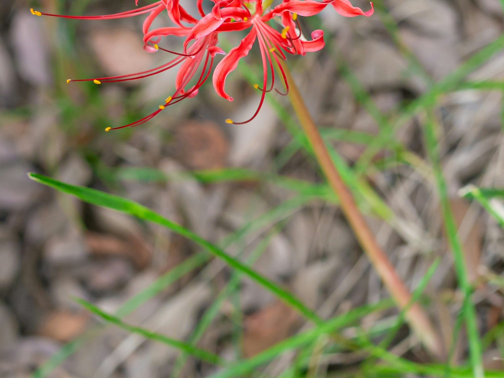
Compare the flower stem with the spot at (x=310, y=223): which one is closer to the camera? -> The flower stem
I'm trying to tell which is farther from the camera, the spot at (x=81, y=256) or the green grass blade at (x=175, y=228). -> The spot at (x=81, y=256)
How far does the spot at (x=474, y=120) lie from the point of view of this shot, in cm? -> About 72.4 cm
